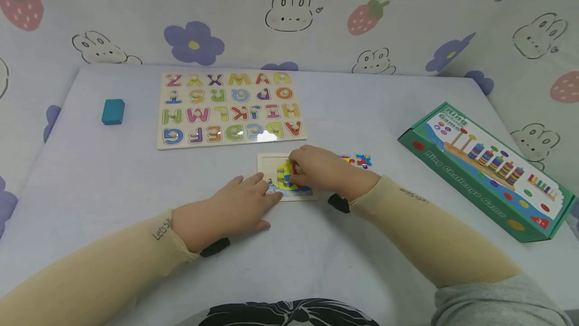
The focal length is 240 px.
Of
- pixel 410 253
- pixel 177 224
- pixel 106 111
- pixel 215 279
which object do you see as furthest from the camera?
pixel 106 111

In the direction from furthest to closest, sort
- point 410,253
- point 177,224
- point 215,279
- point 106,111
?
point 106,111 → point 215,279 → point 410,253 → point 177,224

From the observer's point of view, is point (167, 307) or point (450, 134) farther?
point (450, 134)

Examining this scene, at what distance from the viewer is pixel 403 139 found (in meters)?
0.514

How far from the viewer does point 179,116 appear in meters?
0.488

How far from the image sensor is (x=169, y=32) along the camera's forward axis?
48.3 centimetres

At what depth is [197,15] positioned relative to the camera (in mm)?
461

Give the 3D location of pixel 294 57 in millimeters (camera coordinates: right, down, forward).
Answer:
(26, -298, 605)

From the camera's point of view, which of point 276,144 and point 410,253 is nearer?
point 410,253

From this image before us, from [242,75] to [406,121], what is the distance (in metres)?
0.446

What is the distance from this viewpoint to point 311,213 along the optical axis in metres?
0.428

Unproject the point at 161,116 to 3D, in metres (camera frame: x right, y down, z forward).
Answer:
(-0.252, -0.105, 0.484)

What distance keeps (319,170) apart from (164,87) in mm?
410

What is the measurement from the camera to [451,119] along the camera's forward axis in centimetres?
51.3

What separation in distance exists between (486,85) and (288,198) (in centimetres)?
66.6

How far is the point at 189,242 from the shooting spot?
0.883 feet

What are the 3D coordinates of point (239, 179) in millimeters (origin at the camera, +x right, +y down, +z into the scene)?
(-76, 33, 395)

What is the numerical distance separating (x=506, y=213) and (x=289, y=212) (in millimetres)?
404

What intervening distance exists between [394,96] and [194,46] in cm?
51.0

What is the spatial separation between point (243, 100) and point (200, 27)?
17.7 centimetres

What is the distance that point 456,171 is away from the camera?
0.467 meters

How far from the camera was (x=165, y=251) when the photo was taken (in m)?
0.260

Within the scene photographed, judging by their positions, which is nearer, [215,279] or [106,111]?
[215,279]
